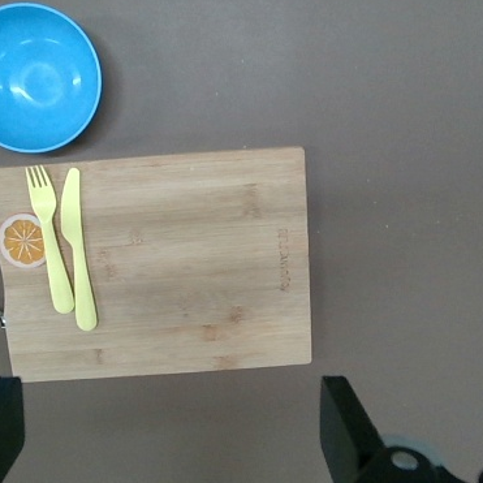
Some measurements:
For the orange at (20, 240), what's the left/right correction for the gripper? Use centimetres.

18.2 cm to the left

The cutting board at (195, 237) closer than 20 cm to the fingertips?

Nope

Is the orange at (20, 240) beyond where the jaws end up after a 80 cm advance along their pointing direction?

Nope

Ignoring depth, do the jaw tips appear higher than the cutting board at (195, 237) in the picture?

Nope

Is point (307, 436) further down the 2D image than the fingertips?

Yep

